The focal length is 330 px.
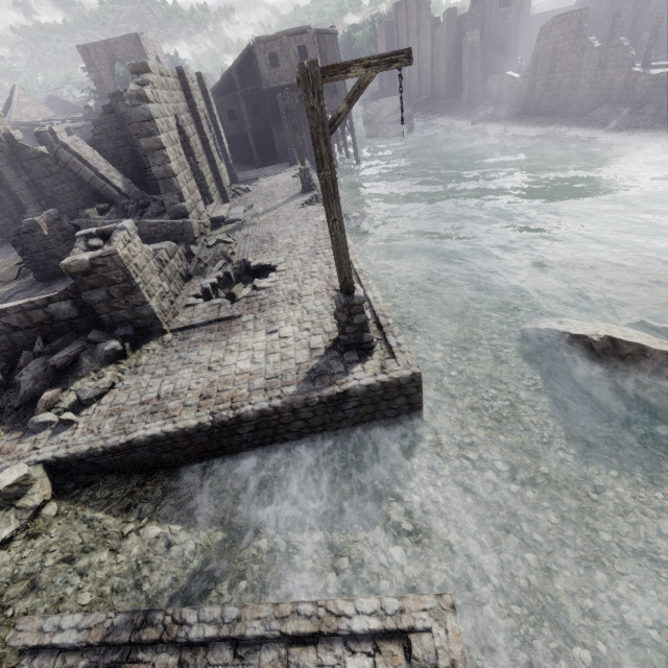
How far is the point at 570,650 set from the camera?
4.30 m

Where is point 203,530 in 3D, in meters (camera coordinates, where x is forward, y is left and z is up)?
(5.68, 2.23, -3.35)

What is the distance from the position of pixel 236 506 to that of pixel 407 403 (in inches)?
144

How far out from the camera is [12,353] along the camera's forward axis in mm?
8883

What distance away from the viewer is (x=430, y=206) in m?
19.6

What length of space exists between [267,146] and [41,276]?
29340 mm

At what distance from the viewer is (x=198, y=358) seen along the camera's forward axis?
7.83 meters

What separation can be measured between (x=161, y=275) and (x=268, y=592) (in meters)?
8.69

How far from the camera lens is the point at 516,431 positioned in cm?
693

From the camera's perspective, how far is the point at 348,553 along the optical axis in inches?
211

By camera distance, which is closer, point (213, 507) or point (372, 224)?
point (213, 507)

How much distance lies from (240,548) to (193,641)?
144 cm

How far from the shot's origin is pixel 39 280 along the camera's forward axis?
12.4 m

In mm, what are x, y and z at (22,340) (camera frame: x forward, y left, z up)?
(8727, 8140, -177)

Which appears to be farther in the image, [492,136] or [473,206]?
[492,136]

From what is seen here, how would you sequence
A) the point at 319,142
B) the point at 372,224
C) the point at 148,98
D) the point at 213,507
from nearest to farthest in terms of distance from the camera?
the point at 319,142 → the point at 213,507 → the point at 148,98 → the point at 372,224

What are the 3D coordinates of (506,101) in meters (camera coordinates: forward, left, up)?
(35.25, -18.23, 24.51)

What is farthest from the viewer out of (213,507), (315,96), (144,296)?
(144,296)

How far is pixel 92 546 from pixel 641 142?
3189 cm

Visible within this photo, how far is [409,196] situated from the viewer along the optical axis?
21.8m

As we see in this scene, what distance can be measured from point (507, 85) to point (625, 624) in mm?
44412

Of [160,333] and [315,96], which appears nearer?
[315,96]

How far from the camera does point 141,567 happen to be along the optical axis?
522 centimetres
